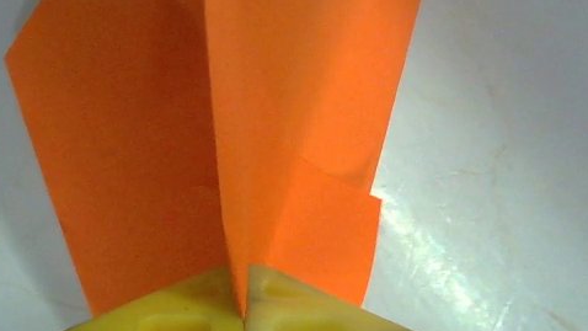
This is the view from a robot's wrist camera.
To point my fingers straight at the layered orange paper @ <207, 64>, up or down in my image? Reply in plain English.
In the wrist camera frame, the gripper points at the layered orange paper @ <207, 64> by going up.

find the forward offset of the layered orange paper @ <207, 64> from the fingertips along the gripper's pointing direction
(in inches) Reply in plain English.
The fingertips would come level with the layered orange paper @ <207, 64> after a forward move of 1.8 inches.

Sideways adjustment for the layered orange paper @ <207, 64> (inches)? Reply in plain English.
Relative to the jaws, the side-to-side position of the layered orange paper @ <207, 64> is 0.4 inches to the left.

